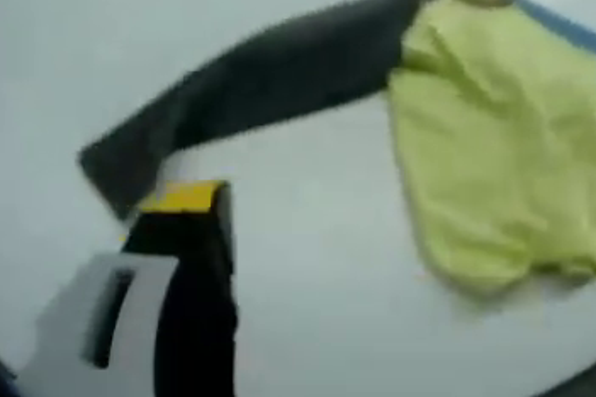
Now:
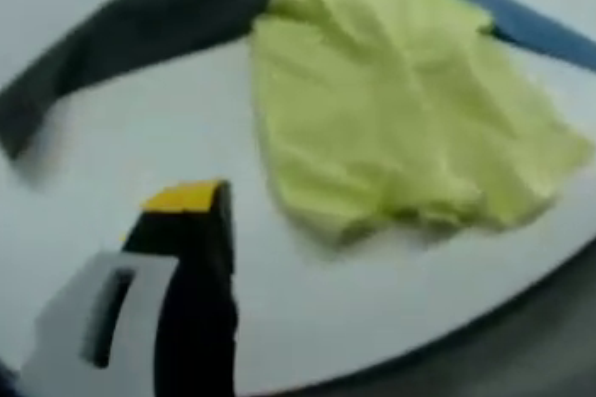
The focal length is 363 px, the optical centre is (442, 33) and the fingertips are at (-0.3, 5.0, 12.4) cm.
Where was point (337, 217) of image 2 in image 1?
[495, 278]
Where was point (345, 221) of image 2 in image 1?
[503, 282]
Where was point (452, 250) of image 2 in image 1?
[583, 298]
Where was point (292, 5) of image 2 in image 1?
[425, 59]
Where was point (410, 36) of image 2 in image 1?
[540, 89]
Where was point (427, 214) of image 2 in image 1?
[569, 268]
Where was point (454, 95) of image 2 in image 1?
[585, 149]
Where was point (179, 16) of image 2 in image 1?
[309, 69]
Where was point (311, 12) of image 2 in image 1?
[442, 66]
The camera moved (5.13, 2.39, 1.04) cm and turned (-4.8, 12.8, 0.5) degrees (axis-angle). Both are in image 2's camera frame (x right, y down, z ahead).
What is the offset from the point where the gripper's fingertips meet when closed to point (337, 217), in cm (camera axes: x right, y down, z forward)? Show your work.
Same point in image 1: (495, 278)
Lens distortion: too large to triangulate
Depth by eye ≈ 19.2 cm
Right of the camera ≈ -6.3 cm
Down from the camera ≈ 11.1 cm
Offset = (right, down, depth) − fingertips = (-6.3, 11.1, 19.2) − (-0.3, 5.0, 12.4) = (-6.0, 6.1, 6.8) cm
Would closing now pinch that exact spot? no
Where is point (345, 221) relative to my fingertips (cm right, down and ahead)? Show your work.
Same point in image 1: (503, 282)
Lens distortion: too large to triangulate
Depth by eye ≈ 18.3 cm
Right of the camera ≈ -5.6 cm
Down from the camera ≈ 10.8 cm
Offset = (right, down, depth) − fingertips = (-5.6, 10.8, 18.3) − (-0.3, 5.0, 12.4) = (-5.3, 5.8, 5.9) cm
Would closing now pinch that exact spot? no
